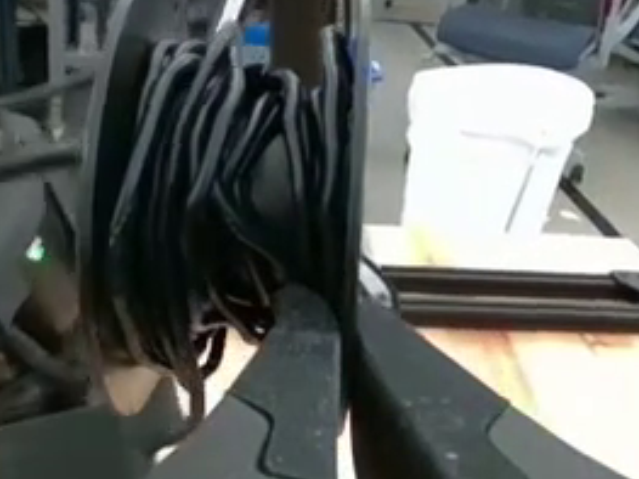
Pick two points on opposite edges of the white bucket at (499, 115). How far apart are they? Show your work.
True size ~ 37.5 cm
Edge pixels: (408, 144), (568, 153)
Apparent size = sqrt((568 - 408)**2 + (153 - 144)**2) = 160 px
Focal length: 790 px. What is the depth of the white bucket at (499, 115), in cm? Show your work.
Depth = focal length * true size / apparent size = 790 * 37.5 / 160 = 185.2 cm
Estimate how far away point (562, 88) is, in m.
1.926
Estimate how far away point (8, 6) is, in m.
2.371
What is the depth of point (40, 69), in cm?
273.8
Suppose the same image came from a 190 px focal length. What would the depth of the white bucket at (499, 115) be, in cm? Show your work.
Depth = focal length * true size / apparent size = 190 * 37.5 / 160 = 44.5 cm
